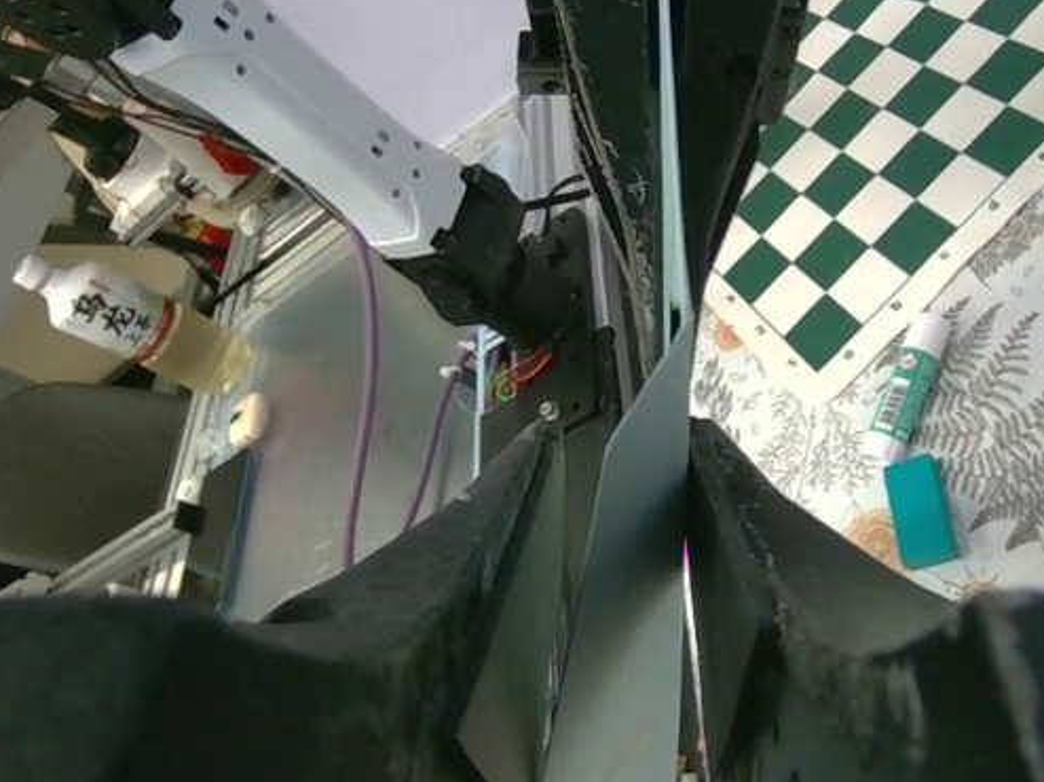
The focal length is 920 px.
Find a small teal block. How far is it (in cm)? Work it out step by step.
Location: (914, 478)
Edges: (908, 460), (932, 565)
Size in the image = √((932 - 908)² + (565 - 460)²) = 108 px
Actual size ≈ 5.0 cm
Depth = focal length × actual size / size in the image = 920 × 5.0 / 108 = 42.6 cm
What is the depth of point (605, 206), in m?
0.252
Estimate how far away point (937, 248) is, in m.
0.506
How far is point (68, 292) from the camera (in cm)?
86.0
